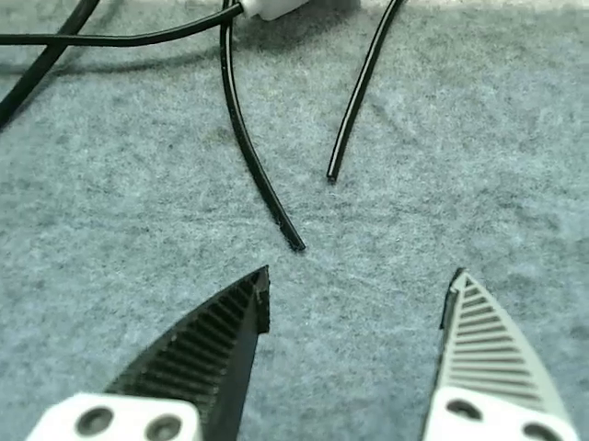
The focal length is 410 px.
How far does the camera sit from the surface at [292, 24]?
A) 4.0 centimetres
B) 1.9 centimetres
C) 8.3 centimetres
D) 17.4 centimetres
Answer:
D) 17.4 centimetres
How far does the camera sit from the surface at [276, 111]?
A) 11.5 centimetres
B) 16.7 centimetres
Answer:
B) 16.7 centimetres
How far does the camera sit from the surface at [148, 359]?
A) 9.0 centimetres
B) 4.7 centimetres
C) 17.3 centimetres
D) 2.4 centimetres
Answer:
A) 9.0 centimetres
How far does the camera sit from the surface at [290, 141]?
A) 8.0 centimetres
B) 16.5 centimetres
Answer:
B) 16.5 centimetres
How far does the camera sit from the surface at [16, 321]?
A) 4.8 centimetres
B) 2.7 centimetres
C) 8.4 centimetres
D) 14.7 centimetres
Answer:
D) 14.7 centimetres
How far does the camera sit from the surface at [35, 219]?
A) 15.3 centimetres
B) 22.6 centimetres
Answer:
A) 15.3 centimetres
